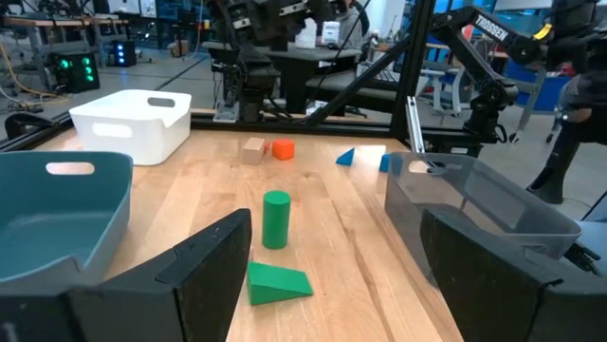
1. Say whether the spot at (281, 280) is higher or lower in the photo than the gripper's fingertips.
Lower.
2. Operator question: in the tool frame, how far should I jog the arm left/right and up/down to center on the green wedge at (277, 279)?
3.7 cm left; 13.3 cm down.
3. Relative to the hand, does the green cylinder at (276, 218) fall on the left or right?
Left.
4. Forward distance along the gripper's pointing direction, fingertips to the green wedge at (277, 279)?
About 13.6 cm.
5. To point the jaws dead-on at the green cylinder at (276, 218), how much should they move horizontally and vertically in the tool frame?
4.2 cm left; 10.1 cm down.
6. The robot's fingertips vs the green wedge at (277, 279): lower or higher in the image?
Higher.
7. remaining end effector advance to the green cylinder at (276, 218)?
About 19.4 cm.
